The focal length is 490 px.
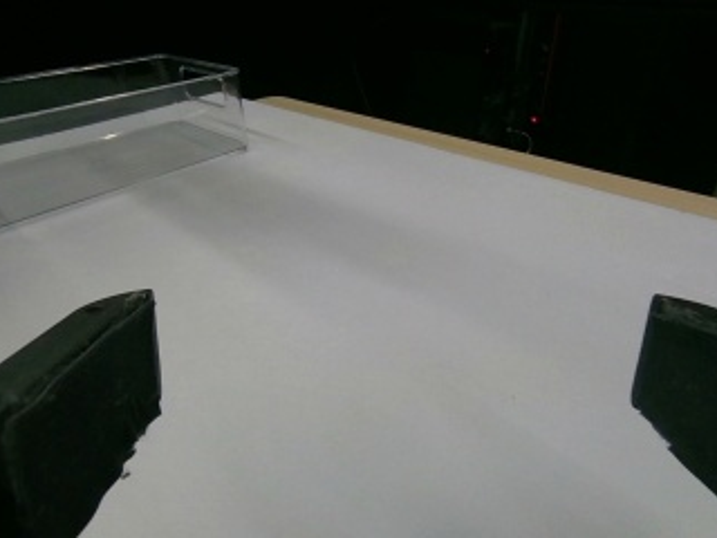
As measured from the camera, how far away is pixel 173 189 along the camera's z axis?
1.370 ft

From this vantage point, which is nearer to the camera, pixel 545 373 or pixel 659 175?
pixel 545 373

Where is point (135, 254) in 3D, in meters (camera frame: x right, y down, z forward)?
(-0.152, -0.010, 0.328)

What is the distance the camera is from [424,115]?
1.507 m

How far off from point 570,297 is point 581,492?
0.125 metres

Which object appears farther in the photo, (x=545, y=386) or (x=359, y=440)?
(x=545, y=386)

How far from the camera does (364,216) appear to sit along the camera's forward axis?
36.7 centimetres

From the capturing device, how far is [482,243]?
329 millimetres

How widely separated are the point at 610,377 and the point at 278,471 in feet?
0.503

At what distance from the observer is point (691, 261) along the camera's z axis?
30.5 cm

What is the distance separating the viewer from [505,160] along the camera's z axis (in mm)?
504

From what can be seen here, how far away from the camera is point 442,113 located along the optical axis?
1488mm

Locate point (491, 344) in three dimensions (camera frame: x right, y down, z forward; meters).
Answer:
(0.067, 0.038, 0.245)

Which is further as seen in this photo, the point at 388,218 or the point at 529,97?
the point at 529,97

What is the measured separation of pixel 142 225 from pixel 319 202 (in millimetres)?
136

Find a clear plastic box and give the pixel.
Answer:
[68, 135]

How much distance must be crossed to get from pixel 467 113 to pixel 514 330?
4.396 ft

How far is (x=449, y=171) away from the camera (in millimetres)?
435
